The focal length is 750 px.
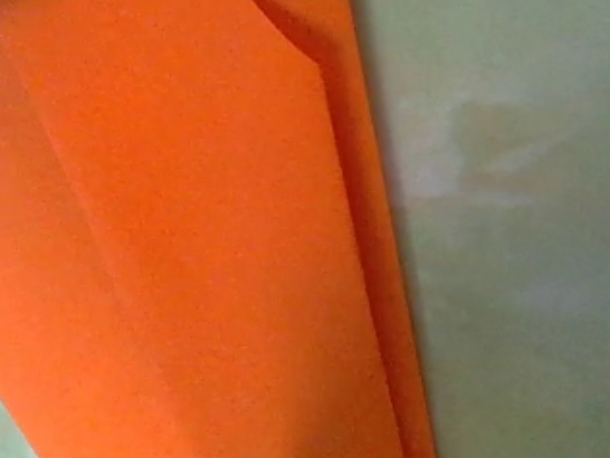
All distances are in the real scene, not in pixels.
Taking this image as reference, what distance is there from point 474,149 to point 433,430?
0.095 ft

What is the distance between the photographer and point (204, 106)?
0.284ft

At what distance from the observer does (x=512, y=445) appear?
7.1cm

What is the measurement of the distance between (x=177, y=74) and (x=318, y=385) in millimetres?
40

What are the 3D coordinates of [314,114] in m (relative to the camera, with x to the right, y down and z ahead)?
(0.001, -0.012, 0.076)

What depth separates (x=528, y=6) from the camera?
2.47 inches

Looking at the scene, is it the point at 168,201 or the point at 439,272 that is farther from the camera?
the point at 168,201

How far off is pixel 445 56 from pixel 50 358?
0.291ft

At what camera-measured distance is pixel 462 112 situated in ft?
0.224

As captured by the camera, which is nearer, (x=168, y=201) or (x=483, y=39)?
(x=483, y=39)

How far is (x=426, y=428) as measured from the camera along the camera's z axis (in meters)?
0.076

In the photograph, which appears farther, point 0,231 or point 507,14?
point 0,231

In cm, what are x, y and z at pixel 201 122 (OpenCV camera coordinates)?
(-1.2, -1.2, 8.7)

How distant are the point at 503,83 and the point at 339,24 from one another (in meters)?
0.018

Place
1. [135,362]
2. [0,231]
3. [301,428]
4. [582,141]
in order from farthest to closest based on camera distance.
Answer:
1. [0,231]
2. [135,362]
3. [301,428]
4. [582,141]

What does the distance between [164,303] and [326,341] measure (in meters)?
0.028

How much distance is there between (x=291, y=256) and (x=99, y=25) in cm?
4.2

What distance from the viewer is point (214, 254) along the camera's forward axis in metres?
0.090

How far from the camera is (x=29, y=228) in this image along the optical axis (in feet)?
0.402

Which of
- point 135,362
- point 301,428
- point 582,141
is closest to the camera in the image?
point 582,141

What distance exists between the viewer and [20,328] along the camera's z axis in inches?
5.18

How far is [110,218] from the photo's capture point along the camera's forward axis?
0.340 feet

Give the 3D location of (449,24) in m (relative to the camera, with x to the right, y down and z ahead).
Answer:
(0.013, -0.018, 0.068)
